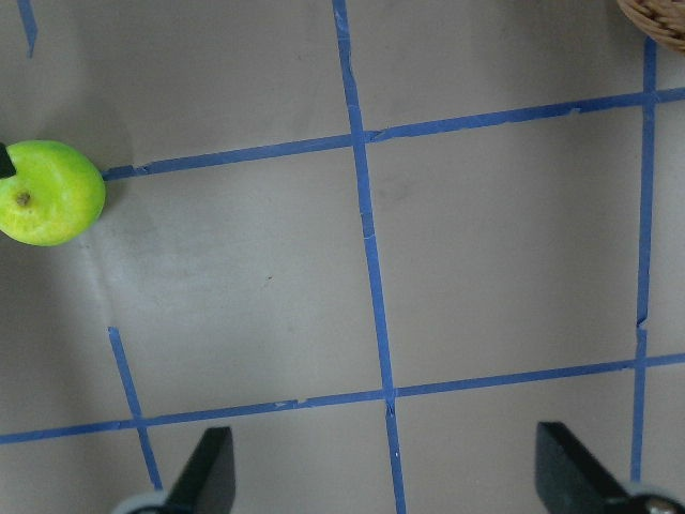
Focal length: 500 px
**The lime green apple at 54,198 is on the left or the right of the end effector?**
I'm going with left.

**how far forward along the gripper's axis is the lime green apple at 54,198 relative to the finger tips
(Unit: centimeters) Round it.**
Approx. 21 centimeters.

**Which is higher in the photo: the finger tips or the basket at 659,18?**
In the photo, the basket at 659,18 appears higher than the finger tips.

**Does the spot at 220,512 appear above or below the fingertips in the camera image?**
In the camera image, the spot at 220,512 is below the fingertips.

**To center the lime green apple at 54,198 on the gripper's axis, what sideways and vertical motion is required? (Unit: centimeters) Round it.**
Go 22 centimeters to the left and 8 centimeters up.

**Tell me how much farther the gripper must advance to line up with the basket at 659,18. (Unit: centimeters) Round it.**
18 centimeters more.

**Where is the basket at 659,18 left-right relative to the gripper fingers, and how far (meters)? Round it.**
Should be 0.19 meters to the right.

